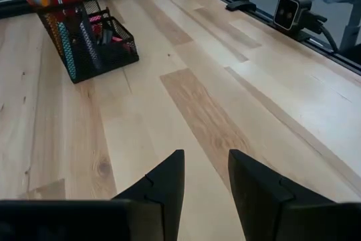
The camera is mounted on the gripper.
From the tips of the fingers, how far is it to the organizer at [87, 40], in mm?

Estimated at 275 mm.

